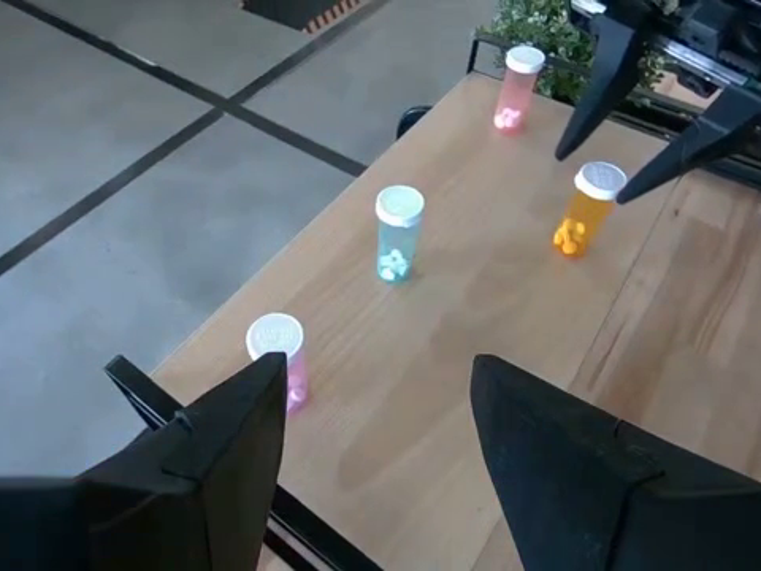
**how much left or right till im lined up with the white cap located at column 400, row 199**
right 0.022 meters

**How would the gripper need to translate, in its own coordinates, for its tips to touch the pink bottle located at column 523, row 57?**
right 0.122 meters; up 0.088 meters; forward 0.315 meters

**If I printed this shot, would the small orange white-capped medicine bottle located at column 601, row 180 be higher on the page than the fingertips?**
yes

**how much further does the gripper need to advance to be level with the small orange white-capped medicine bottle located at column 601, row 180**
0.183 meters

